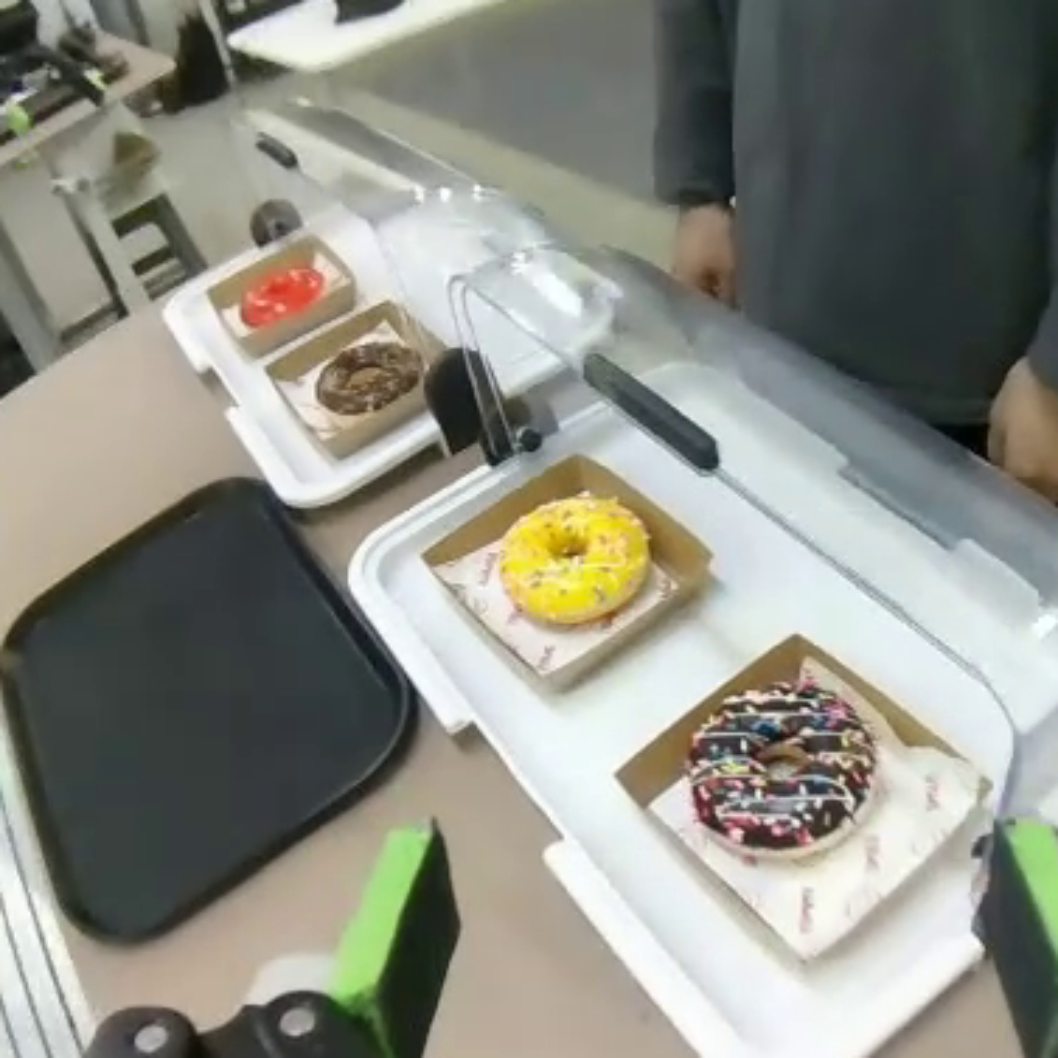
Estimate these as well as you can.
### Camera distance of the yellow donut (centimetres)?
62.4

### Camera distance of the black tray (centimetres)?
61.8

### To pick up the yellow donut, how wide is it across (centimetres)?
8.9

